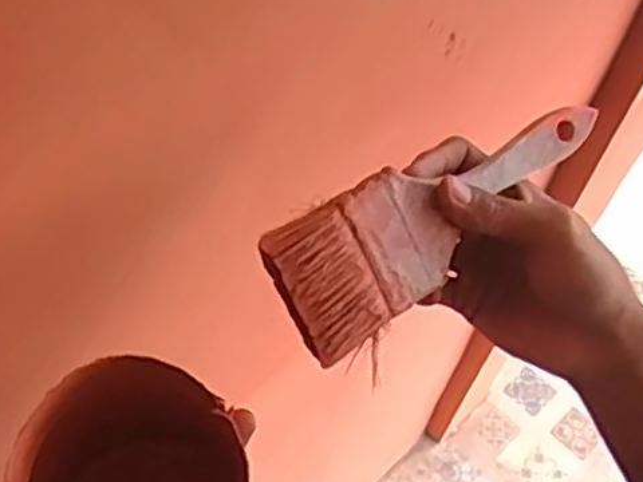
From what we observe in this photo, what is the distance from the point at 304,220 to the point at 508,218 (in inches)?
3.95

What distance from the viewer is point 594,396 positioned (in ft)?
1.43

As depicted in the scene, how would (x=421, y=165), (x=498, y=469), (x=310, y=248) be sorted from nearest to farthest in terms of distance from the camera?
(x=310, y=248) → (x=421, y=165) → (x=498, y=469)

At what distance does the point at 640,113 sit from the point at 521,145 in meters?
1.01

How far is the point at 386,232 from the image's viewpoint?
39.4 centimetres

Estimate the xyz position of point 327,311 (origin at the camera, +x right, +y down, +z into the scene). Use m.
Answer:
(0.003, 0.031, 0.374)

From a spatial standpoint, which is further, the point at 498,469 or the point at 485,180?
the point at 498,469

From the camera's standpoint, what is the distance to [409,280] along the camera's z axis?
398 millimetres

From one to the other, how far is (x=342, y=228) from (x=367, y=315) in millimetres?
41

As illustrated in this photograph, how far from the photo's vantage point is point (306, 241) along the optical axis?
1.226 ft

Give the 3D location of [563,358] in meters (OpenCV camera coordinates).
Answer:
(0.122, 0.059, 0.433)

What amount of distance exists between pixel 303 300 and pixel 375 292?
37mm

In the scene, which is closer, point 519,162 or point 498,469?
point 519,162

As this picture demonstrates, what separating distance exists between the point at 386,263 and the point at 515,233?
68 mm

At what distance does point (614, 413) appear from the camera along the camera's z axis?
0.44 meters

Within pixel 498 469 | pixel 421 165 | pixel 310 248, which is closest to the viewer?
pixel 310 248

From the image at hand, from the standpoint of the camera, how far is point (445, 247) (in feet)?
1.34

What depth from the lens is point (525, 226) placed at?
0.41 meters

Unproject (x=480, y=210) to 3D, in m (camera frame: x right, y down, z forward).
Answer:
(0.075, -0.014, 0.404)

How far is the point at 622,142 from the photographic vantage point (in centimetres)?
141.9

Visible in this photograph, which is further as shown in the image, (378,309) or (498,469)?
(498,469)

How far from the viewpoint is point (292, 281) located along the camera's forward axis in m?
0.37

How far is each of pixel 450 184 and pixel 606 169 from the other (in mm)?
1175
